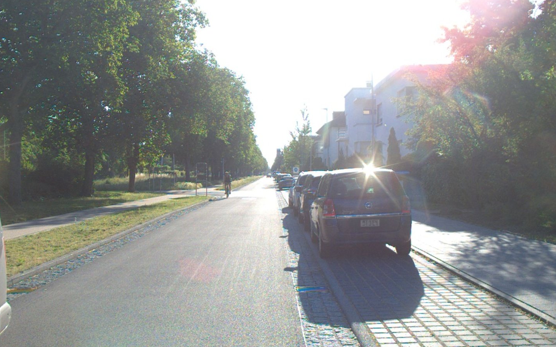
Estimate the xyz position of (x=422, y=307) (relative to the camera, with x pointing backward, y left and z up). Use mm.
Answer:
(-7439, -1688, -1506)

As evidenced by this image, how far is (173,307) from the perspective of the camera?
7.50 m

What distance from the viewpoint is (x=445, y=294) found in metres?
8.38

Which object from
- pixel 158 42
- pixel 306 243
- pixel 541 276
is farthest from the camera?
pixel 158 42

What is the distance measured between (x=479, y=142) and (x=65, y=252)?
39.4 ft

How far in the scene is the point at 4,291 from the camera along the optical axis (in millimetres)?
4847

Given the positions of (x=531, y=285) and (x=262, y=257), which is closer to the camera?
(x=531, y=285)

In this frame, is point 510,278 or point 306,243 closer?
point 510,278

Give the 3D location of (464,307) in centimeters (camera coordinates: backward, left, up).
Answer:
(-739, -216, -148)

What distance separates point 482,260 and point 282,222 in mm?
10398

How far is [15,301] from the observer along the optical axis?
16.2 feet

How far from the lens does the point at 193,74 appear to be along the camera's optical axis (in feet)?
138

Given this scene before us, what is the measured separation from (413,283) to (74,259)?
6.84m

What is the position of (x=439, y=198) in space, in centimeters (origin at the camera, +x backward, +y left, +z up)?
(-2550, -648, -97)

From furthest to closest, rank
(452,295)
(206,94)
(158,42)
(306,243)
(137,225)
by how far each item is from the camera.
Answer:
(206,94) → (158,42) → (137,225) → (306,243) → (452,295)

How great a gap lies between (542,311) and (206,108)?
34.4 meters

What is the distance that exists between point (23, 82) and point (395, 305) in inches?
768

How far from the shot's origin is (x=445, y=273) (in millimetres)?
9844

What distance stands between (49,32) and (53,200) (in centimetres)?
771

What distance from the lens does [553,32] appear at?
29.5 meters

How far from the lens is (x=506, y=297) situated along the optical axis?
7818 millimetres

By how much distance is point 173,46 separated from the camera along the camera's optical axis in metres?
40.2

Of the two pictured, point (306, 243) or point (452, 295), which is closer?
point (452, 295)
